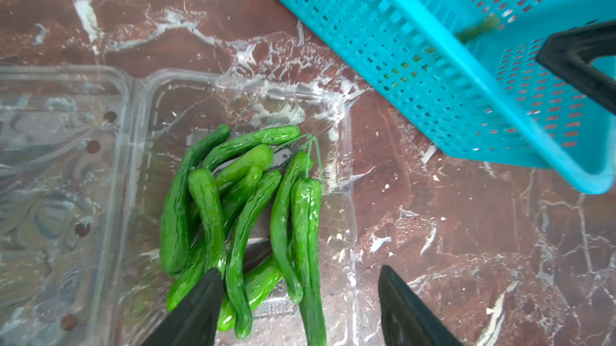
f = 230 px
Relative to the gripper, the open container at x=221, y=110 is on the left.
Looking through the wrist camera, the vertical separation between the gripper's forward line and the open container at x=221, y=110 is 0.03m up.
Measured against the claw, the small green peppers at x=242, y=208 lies left.
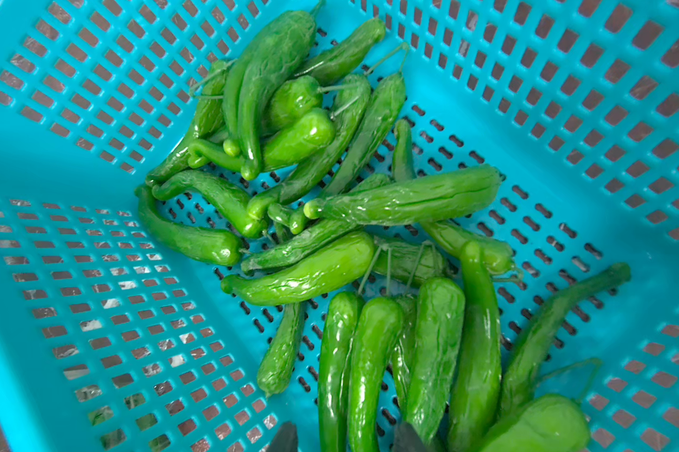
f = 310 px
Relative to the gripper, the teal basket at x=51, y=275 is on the left.
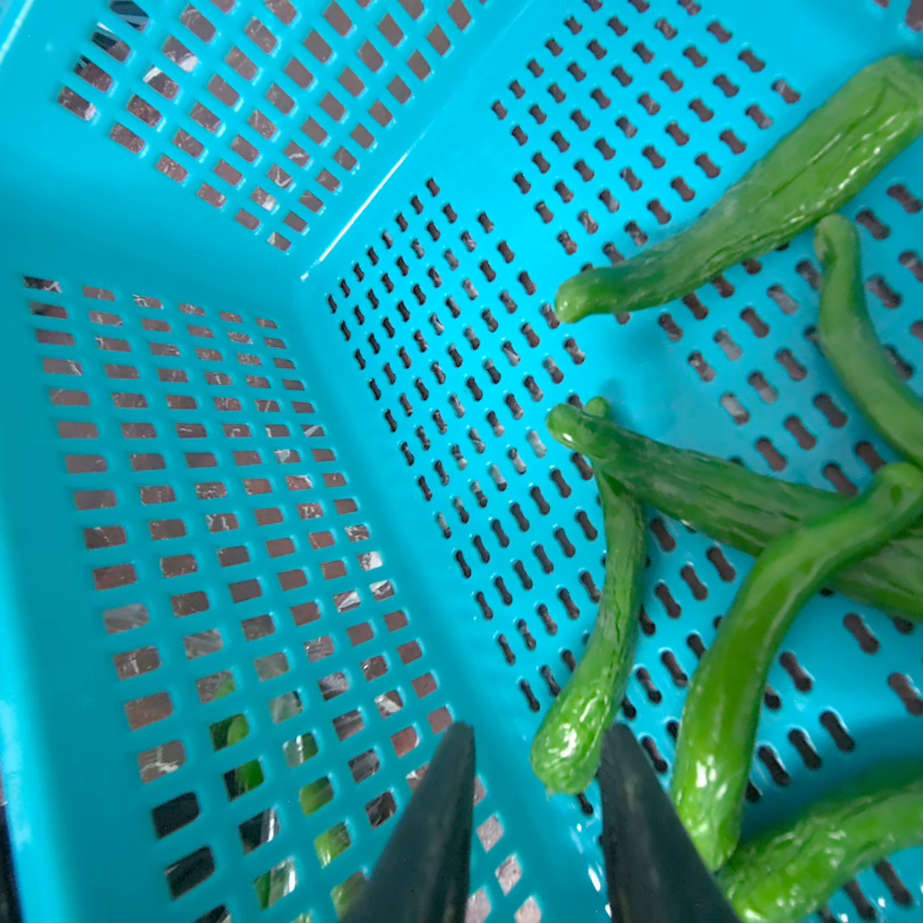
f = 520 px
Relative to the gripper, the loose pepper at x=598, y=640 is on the right.
